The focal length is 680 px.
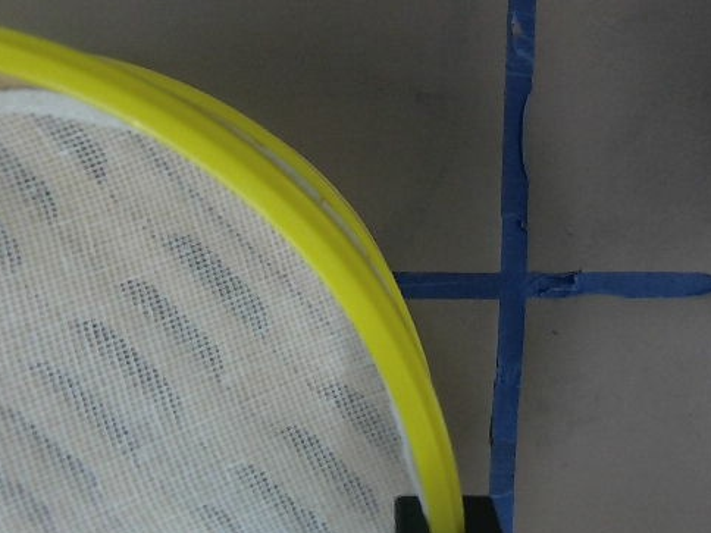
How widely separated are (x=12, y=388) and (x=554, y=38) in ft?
0.668

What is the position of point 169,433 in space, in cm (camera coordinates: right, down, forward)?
(-4.5, 4.1, 16.8)

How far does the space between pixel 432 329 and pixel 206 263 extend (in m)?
0.116

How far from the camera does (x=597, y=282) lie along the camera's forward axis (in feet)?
0.835

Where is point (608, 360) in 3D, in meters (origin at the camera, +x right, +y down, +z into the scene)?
(0.098, 0.036, 0.259)

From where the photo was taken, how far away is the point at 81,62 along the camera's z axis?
126 millimetres

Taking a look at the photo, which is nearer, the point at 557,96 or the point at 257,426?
the point at 257,426

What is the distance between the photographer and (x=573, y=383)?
0.259 m

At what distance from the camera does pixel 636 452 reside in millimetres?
264

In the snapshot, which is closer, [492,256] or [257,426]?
[257,426]

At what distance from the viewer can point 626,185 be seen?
25.0 cm

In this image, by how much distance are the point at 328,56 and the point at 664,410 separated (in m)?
0.186

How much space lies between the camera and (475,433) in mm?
261

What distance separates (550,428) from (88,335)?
6.91 inches

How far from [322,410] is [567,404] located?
0.439 feet

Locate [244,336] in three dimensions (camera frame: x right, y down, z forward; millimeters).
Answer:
(-26, 17, 164)

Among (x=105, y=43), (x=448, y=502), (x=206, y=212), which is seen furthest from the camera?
(x=105, y=43)

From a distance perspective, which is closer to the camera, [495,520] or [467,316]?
[495,520]

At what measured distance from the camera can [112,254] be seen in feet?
0.533

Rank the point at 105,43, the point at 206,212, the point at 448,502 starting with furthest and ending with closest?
the point at 105,43 > the point at 206,212 > the point at 448,502

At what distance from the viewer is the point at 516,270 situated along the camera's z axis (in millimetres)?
254

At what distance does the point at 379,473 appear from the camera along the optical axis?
0.162 metres

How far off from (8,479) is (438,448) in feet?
0.357
